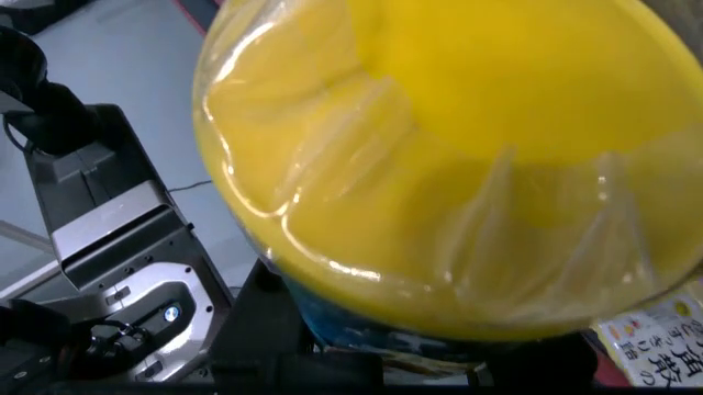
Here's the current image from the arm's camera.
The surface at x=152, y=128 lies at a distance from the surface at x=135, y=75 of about 44.3 cm.
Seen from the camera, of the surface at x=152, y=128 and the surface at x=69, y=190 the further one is the surface at x=152, y=128.
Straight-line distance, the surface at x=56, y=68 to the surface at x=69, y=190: 217.1 cm.
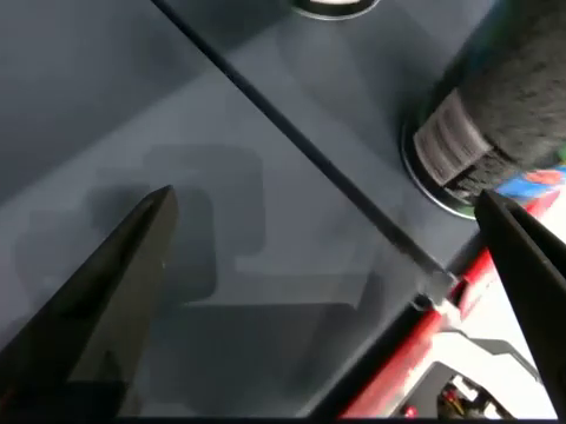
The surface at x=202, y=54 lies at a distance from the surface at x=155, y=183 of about 7.0 cm.
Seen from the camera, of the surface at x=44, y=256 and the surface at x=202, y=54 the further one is the surface at x=202, y=54.
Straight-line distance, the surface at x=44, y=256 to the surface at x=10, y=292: 1.7 cm.
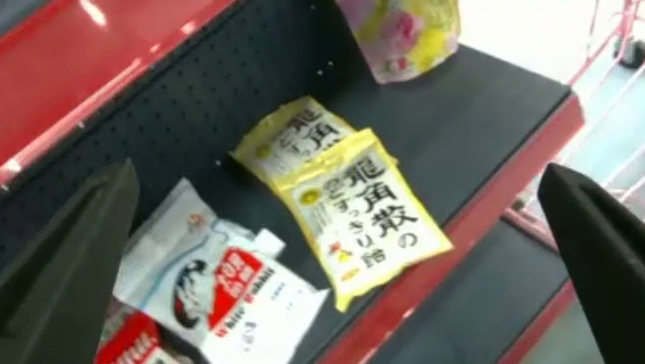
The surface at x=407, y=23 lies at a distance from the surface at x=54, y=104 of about 53.1 cm.
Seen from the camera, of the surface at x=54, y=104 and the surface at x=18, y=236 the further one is the surface at x=18, y=236.
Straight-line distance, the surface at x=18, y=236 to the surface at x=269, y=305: 28.6 cm.
